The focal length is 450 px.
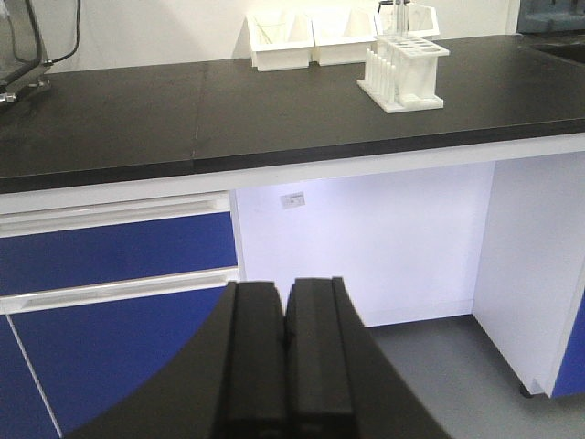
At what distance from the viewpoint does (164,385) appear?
2.93 inches

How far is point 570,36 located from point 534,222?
1.912 feet

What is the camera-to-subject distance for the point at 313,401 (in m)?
0.074

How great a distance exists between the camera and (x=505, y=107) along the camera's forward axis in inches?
30.04

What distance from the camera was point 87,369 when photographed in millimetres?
796

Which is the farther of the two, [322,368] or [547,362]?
[547,362]

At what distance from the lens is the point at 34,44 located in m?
1.080

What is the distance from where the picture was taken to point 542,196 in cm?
98.9

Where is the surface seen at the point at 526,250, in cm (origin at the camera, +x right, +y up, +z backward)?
(58.1, -12.3, -107.5)

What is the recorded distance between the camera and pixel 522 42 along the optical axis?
3.972ft

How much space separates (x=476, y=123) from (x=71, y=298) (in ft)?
2.291

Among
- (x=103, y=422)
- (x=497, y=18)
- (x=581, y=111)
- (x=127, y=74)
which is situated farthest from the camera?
(x=497, y=18)

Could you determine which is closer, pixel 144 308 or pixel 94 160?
pixel 94 160

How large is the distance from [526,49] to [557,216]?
1.465ft

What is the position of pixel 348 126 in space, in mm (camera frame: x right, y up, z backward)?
(112, 118, -738)

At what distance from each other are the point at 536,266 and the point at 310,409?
1.140 metres

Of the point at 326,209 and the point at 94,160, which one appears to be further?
the point at 326,209

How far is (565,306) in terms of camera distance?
37.63 inches

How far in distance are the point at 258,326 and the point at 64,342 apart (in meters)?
0.786

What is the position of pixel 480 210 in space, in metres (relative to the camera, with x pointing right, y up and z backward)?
(0.540, -0.033, -1.224)

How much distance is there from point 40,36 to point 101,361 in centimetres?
78.9

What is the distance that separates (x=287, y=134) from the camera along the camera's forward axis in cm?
72.3

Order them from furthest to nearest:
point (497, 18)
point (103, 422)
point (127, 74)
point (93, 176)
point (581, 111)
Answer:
point (497, 18) > point (127, 74) > point (581, 111) > point (93, 176) > point (103, 422)
